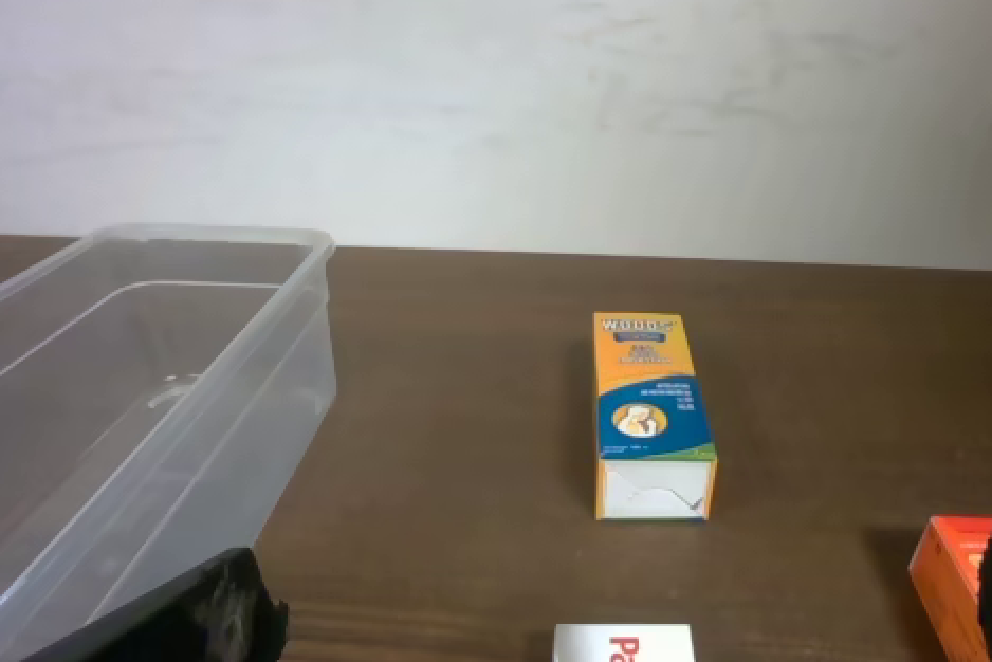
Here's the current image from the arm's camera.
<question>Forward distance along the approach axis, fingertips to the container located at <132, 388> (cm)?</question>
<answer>27.9</answer>
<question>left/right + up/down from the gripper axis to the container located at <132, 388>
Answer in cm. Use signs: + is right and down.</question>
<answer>-27.5, 12.5</answer>
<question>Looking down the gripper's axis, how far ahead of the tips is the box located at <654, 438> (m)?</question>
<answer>0.211</answer>
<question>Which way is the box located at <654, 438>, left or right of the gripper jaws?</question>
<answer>right</answer>
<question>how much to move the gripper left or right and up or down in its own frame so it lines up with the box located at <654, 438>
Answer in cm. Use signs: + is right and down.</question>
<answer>2.8, 11.4</answer>
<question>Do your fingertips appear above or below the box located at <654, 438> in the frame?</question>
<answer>below</answer>
